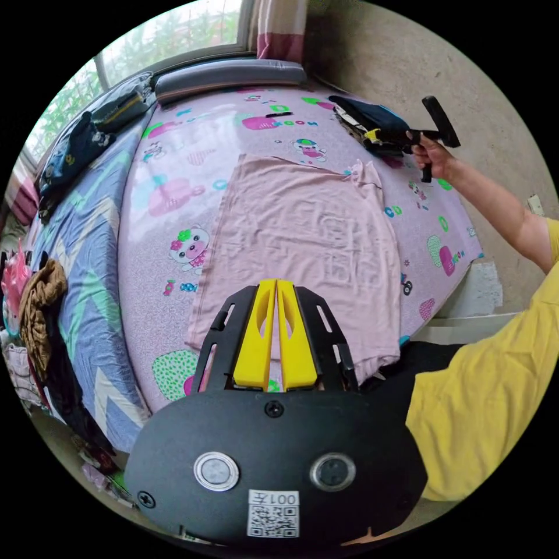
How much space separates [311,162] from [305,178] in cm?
10.3

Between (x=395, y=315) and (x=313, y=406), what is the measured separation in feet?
1.603

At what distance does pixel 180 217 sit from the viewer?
0.387 meters

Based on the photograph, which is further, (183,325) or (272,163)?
(272,163)

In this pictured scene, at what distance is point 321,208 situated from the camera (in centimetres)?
44.8

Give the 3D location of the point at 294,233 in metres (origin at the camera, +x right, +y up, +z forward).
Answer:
(0.031, 0.134, 0.421)

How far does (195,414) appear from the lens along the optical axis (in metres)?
0.041

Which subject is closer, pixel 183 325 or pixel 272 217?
pixel 183 325

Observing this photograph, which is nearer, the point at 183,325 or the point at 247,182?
the point at 183,325

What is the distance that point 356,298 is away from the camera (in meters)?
0.404

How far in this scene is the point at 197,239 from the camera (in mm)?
383

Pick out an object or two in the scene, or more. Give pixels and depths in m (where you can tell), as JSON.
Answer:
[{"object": "blue zigzag blanket", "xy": [87, 244]}, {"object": "pink cartoon-print mat", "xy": [174, 174], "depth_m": 0.409}, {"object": "grey bolster", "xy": [227, 73]}, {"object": "pink t-shirt", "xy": [303, 233], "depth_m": 0.424}]

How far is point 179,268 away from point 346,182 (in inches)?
23.47

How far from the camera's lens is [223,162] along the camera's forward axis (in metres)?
0.440

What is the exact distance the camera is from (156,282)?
13.60 inches

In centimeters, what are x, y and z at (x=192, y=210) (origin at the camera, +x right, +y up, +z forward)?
(-25.8, 20.7, 39.5)

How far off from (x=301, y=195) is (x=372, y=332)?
442mm

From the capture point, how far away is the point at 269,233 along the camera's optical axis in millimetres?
412
